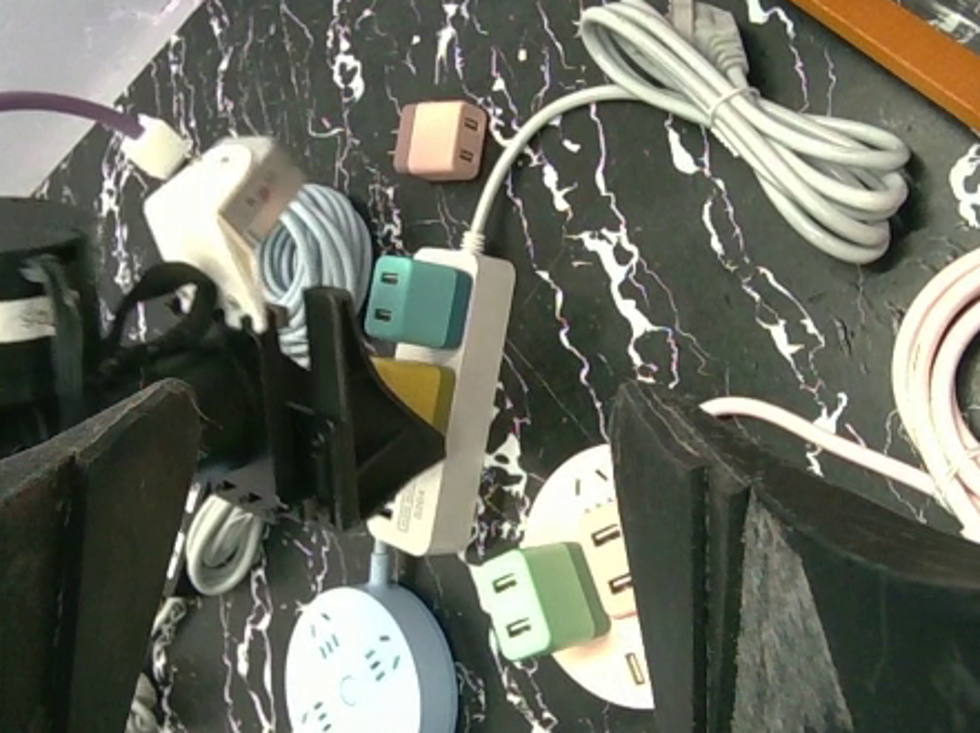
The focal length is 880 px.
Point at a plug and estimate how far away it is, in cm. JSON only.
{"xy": [541, 603], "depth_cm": 34.1}
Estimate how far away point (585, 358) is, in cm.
42.8
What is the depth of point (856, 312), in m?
0.346
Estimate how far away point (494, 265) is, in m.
0.456
